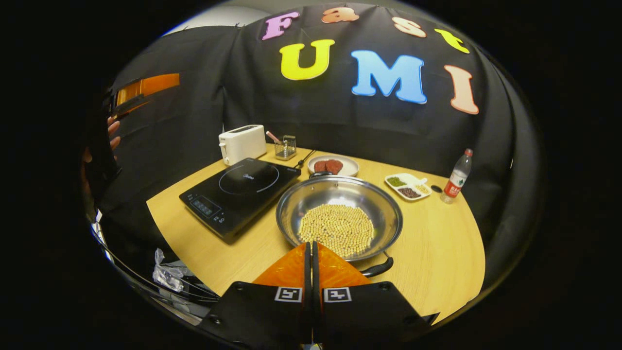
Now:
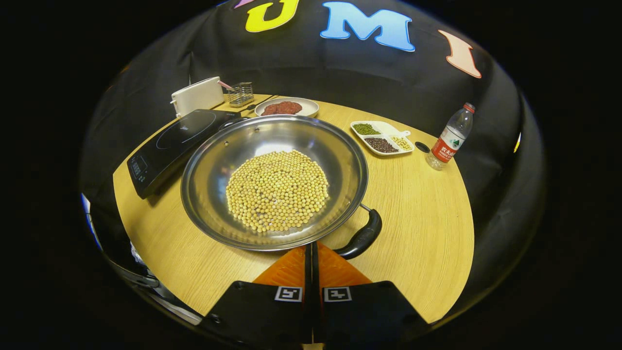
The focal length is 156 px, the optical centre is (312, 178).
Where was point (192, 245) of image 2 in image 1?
hidden
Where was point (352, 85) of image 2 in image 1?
[378, 142]
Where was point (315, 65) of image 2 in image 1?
[348, 124]
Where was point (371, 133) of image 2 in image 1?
[400, 184]
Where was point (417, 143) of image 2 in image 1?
[432, 186]
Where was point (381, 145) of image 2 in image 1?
[409, 193]
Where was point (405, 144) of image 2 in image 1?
[424, 189]
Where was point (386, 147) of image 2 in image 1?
[412, 194]
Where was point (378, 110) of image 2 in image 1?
[401, 162]
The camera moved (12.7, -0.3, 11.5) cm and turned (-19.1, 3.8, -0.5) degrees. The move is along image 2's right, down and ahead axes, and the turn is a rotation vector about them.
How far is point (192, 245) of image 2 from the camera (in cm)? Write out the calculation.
In image 1: hidden, so can't triangulate
Depth ≈ 16.6 cm
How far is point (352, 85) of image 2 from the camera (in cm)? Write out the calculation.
In image 1: (378, 142)
Lens distortion: too large to triangulate
Depth ≈ 49.5 cm
